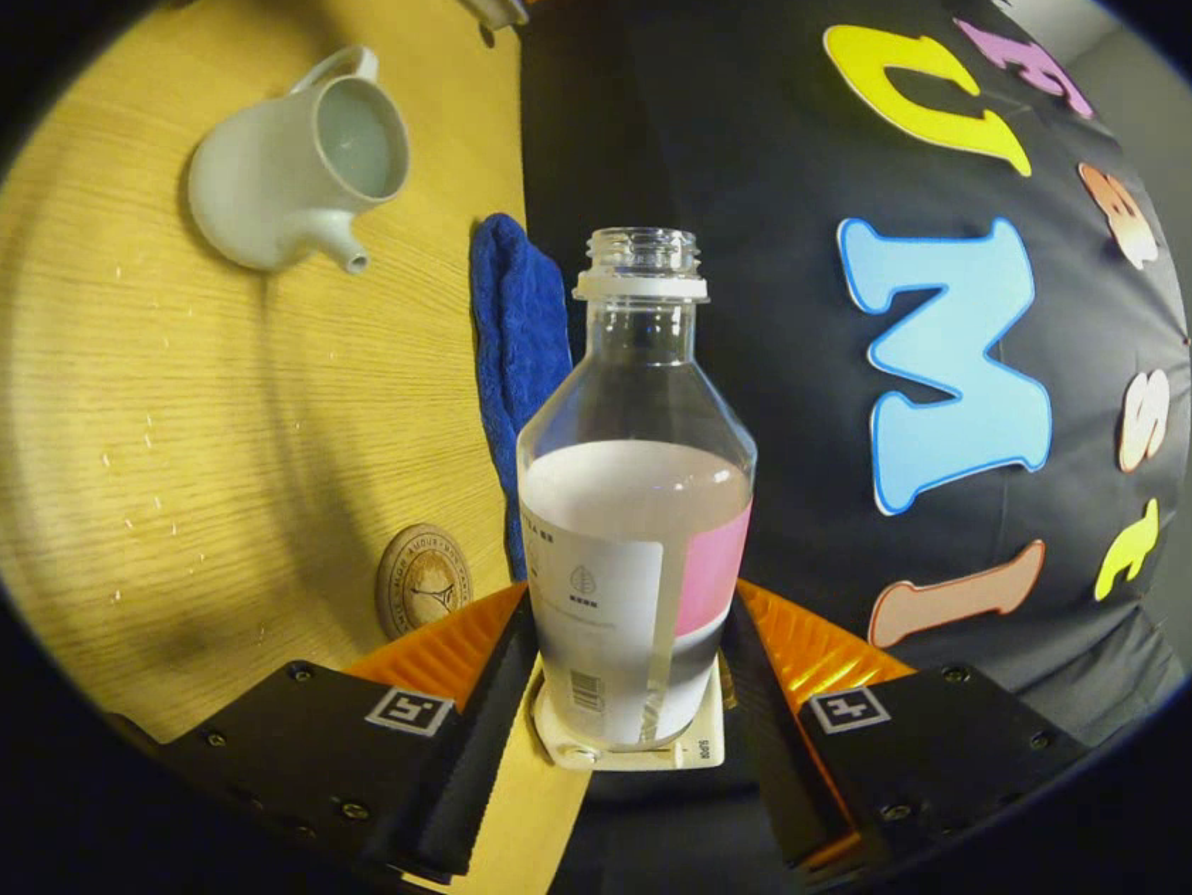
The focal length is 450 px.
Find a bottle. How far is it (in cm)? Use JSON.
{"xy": [632, 443], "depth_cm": 8.7}
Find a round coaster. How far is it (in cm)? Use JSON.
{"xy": [425, 580], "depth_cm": 21.1}
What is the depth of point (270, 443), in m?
0.149
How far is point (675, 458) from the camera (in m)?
0.086
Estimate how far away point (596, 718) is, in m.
0.103
